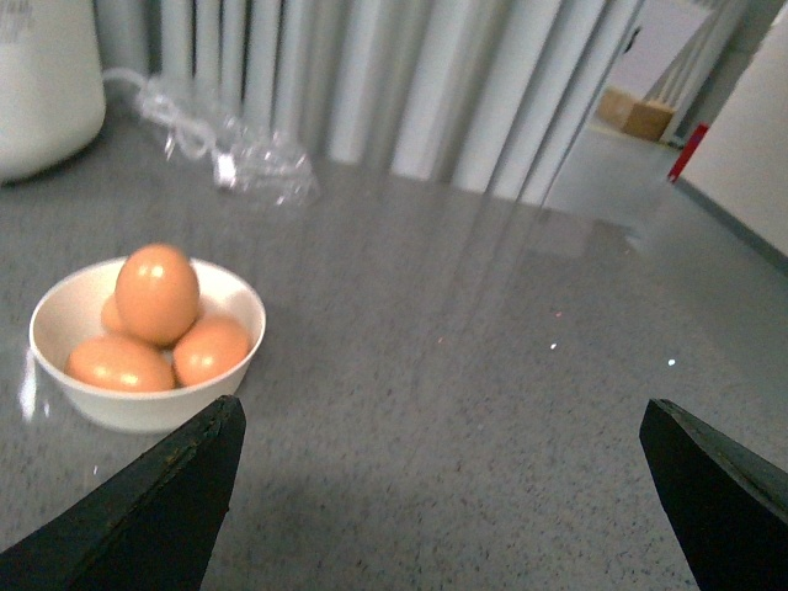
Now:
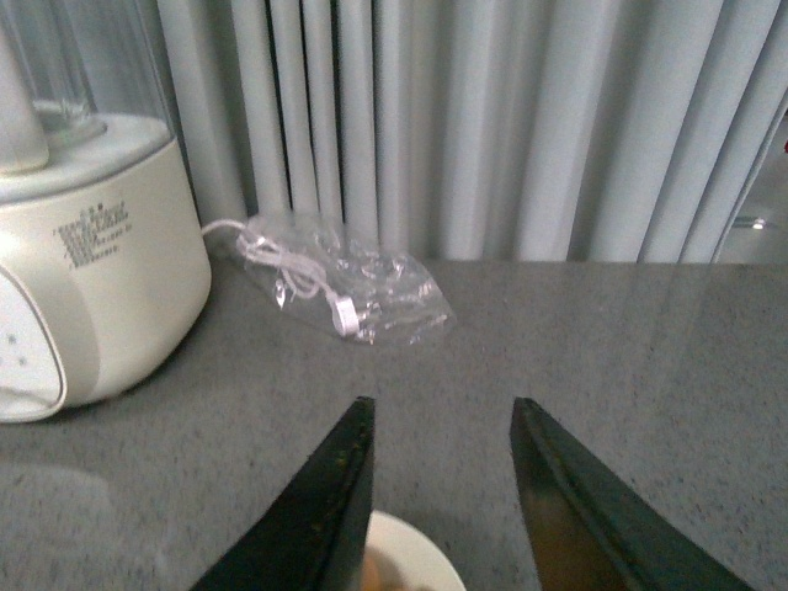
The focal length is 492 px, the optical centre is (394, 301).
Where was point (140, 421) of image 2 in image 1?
[19, 207]
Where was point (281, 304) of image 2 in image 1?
[169, 155]
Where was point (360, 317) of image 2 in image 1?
[237, 169]
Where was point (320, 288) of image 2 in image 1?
[208, 150]
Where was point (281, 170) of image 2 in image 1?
[188, 37]
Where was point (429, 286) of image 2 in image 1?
[302, 159]
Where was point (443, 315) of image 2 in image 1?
[310, 185]
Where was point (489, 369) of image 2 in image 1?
[336, 232]
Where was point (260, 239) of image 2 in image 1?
[158, 97]
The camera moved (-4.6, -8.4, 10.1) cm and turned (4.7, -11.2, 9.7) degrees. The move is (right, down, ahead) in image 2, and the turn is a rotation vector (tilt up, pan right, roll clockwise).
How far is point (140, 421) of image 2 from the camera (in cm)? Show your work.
Match in image 1: (19, 207)
Lens distortion: small
With the camera's turn undone = (19, 207) rotated by (-4.7, 11.2, -9.7) degrees = (149, 306)
Parallax in y = 306 - 421 = -115 px
Pixels from centre = 306 - 301 = 5 px
Depth = (focal length * move down - pixels from centre * move ahead) / parallax = (492 * (-8.4) - 5 * 10.1) / (-115) = (-4132.8 - 50.5) / (-115) = -4183.3 / (-115) = 36.4 cm
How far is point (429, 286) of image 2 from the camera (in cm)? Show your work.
Match in image 1: (302, 159)
Lens distortion: small
With the camera's turn undone = (302, 159) rotated by (-4.7, 11.2, -9.7) degrees = (381, 213)
Parallax in y = 213 - 286 = -73 px
Pixels from centre = 213 - 301 = -88 px
Depth = (focal length * move down - pixels from centre * move ahead) / parallax = (492 * (-8.4) - (-88) * 10.1) / (-73) = (-4132.8 - (-888.8)) / (-73) = -3244 / (-73) = 44.4 cm
